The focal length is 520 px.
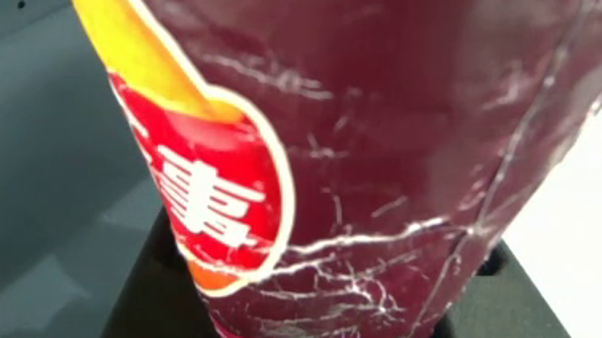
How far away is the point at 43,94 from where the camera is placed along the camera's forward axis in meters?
0.308

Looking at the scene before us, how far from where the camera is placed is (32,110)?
11.78 inches

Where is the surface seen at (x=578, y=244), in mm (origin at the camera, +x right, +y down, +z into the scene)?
(166, 45, 326)

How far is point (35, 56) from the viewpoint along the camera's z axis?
1.071ft

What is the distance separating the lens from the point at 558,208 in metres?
0.341

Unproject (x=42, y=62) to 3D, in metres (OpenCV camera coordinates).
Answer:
(-0.168, -0.069, 0.324)

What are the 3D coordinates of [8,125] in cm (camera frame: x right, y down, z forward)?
(-17.0, -2.5, 29.0)

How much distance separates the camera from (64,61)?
0.329m

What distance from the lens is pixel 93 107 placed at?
30.7 centimetres

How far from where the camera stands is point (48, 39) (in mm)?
338

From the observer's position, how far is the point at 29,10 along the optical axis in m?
0.330

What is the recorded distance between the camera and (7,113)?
29.6cm
